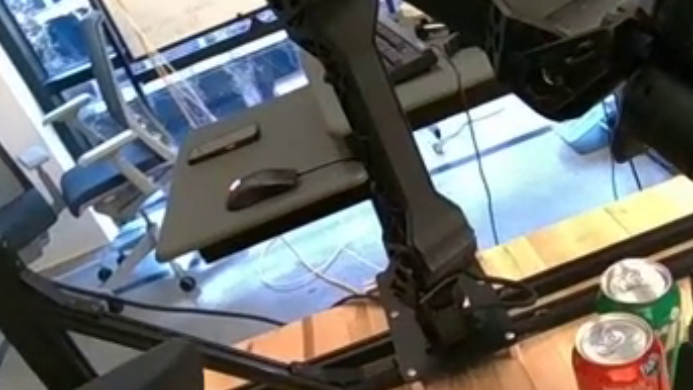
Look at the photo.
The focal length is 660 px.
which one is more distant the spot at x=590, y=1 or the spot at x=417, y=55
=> The spot at x=417, y=55, by depth.
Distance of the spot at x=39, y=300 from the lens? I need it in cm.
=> 59.3 cm from the camera.
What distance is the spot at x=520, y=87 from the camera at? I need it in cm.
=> 36.7 cm.
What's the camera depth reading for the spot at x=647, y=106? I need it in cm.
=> 31.9 cm, roughly.
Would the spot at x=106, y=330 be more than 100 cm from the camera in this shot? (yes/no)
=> No.
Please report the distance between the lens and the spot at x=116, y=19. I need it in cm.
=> Looks like 306.5 cm.
